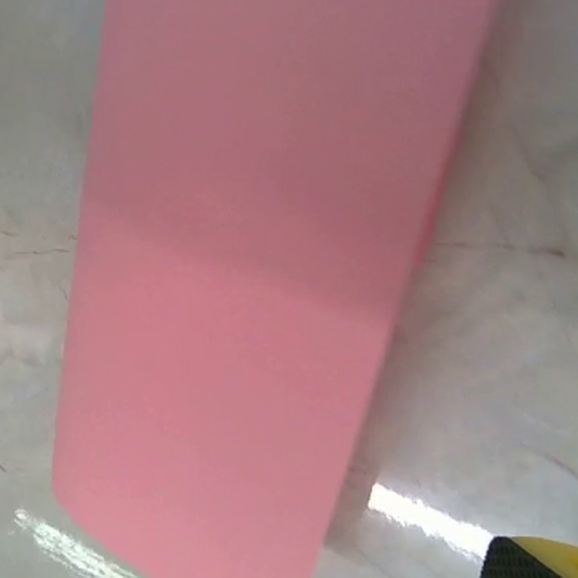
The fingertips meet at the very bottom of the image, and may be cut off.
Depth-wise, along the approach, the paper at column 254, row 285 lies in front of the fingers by 7.9 centimetres.
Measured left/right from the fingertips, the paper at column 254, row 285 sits 1.2 centimetres right.
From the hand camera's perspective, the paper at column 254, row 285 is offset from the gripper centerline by 1.4 centimetres up.
